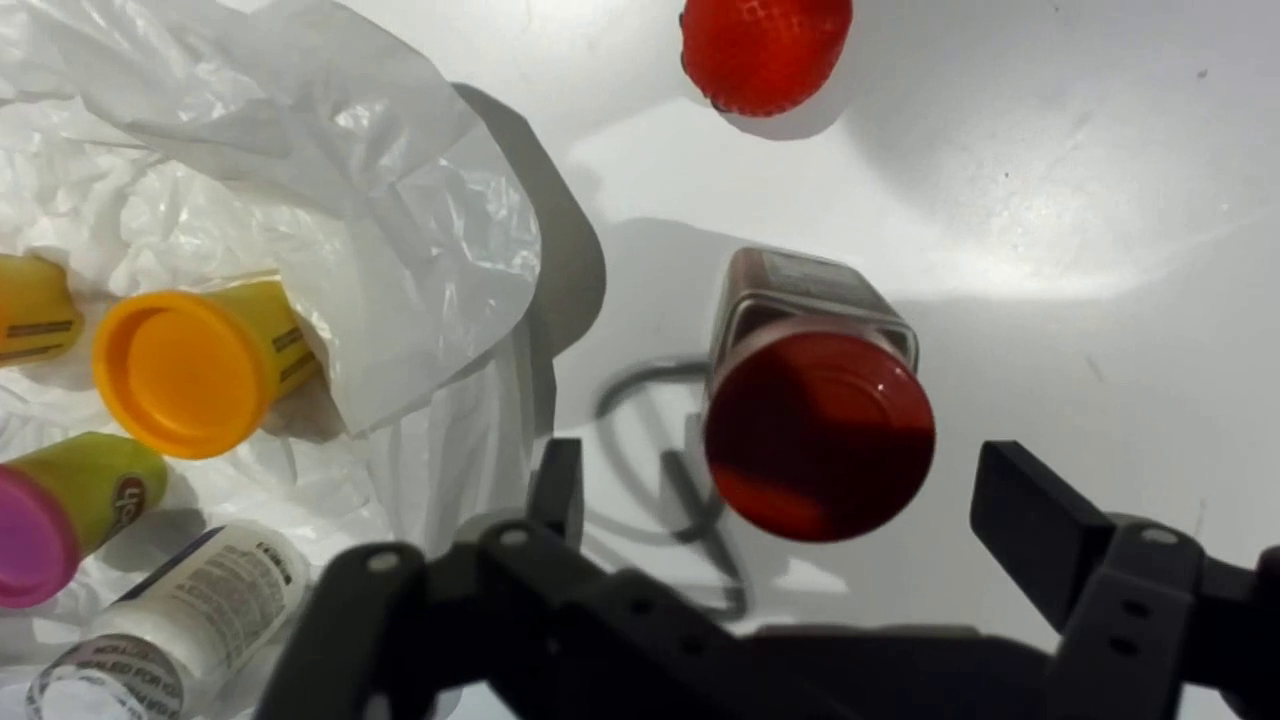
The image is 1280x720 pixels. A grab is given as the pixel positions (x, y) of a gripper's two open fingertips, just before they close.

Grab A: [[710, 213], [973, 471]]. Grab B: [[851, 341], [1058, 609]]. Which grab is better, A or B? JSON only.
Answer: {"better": "A", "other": "finger_hits_object"}

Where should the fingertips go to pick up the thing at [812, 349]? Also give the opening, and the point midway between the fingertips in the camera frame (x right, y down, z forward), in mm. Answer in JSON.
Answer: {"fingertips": [[663, 354], [945, 426]], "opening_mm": 66, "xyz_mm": [36, 6, 167]}

